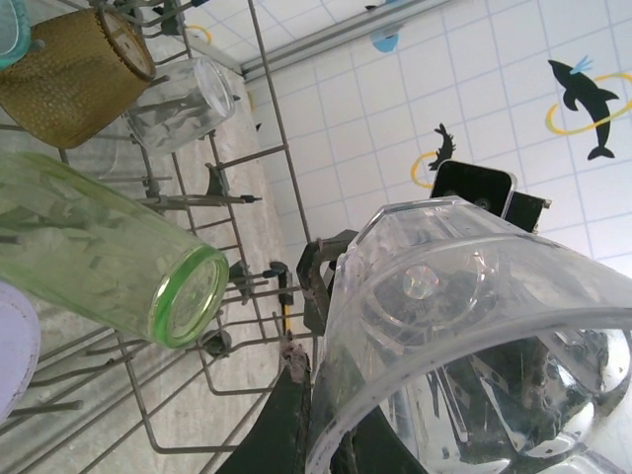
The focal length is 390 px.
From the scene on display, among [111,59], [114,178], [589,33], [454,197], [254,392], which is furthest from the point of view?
[589,33]

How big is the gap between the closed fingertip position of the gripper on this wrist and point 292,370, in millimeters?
17

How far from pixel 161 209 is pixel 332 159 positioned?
1.456ft

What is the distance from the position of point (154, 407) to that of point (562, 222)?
679 mm

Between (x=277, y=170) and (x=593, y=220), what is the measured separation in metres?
0.581

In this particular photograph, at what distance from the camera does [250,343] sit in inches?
21.26

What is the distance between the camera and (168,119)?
335 millimetres

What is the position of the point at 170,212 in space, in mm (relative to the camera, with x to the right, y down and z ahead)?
(-166, -30, 445)

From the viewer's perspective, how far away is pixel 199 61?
324 mm

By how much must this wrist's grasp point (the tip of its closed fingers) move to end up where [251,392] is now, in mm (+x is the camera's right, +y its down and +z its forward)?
(-84, 168, 409)

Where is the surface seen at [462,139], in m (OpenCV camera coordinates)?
(0.267, -0.179, 0.695)

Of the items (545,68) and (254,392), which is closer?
(254,392)

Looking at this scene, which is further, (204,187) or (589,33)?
(589,33)

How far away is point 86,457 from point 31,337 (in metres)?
0.227

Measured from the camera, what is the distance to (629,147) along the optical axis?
0.621 metres

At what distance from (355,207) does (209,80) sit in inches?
18.61

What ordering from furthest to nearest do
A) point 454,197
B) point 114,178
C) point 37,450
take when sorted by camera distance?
point 114,178
point 37,450
point 454,197

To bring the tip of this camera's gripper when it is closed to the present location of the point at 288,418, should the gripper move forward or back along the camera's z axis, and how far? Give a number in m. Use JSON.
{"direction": "back", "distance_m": 0.032}

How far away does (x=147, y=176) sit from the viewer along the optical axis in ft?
1.263

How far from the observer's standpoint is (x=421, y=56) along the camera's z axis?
2.289 ft

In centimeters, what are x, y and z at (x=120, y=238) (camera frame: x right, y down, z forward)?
(-10.3, 0.0, 20.4)

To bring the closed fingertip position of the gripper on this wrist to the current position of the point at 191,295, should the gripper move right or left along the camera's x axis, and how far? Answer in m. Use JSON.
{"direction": "left", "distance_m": 0.069}

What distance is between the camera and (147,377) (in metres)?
0.364

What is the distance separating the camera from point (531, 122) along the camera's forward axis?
65.9cm

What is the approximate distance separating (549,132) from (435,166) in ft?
0.630

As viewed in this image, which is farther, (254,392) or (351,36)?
(351,36)

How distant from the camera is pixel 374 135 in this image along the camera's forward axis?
29.13 inches
